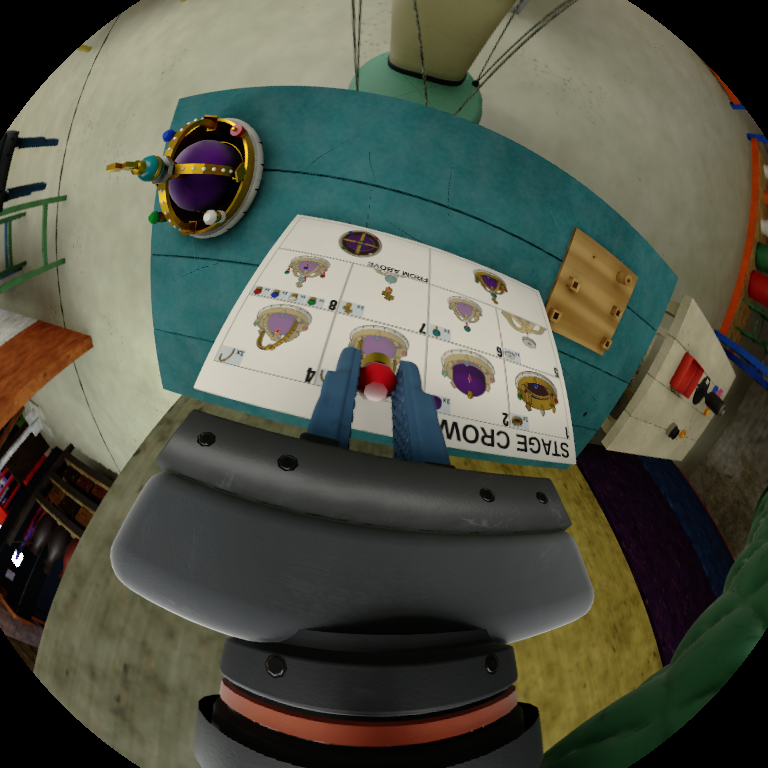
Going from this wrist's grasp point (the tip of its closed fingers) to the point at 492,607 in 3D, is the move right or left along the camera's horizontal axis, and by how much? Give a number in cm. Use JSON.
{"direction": "right", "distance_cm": 2.5}

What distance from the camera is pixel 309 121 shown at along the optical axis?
0.877 feet

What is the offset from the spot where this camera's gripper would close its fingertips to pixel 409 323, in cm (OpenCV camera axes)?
(3.2, -5.8, 14.1)

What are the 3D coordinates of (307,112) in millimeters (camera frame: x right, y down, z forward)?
(-116, -412, 257)

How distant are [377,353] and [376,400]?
29mm

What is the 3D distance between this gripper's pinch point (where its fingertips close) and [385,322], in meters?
0.145

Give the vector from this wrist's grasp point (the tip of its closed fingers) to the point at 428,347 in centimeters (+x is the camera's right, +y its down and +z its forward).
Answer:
(5.1, -3.1, 13.2)

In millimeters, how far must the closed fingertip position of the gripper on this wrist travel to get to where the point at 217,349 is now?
172

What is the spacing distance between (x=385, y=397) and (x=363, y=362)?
2.6cm

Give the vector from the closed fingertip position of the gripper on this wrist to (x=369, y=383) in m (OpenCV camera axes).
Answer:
(-0.003, 0.008, -0.019)

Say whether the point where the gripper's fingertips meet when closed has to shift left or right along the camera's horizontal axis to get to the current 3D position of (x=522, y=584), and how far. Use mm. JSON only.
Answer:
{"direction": "right", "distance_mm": 33}

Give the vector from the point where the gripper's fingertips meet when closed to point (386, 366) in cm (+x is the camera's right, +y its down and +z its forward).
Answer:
(0.5, -0.1, -1.4)

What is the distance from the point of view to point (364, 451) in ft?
4.016

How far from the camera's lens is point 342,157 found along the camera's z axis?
30.6 centimetres

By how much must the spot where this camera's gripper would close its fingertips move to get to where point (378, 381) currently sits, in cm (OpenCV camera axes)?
(0.1, 0.7, -1.9)

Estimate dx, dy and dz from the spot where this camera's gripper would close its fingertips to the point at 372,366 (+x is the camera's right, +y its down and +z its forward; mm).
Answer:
(-2, -1, -17)

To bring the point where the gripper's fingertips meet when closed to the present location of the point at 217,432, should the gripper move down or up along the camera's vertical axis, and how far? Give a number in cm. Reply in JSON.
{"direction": "down", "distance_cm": 2.0}

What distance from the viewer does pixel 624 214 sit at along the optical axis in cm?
89.9

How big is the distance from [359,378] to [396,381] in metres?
0.019

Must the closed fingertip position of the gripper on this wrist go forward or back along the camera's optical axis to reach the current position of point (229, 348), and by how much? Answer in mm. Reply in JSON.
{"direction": "forward", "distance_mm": 77}
